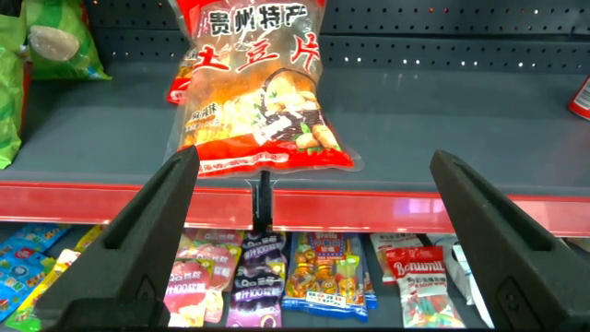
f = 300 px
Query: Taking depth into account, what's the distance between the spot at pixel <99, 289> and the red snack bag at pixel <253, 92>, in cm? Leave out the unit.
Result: 25.2
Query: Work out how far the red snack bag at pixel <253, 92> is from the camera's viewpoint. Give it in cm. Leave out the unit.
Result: 29.5
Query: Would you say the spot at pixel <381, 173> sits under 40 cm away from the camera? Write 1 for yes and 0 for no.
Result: 1
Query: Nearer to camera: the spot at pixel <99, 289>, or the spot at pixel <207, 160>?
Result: spot at pixel <99, 289>
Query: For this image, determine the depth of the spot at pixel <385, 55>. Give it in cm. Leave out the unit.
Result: 48.3
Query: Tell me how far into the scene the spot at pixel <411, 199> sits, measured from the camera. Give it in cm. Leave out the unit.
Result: 30.7
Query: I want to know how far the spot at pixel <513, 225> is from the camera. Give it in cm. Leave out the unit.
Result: 8.7
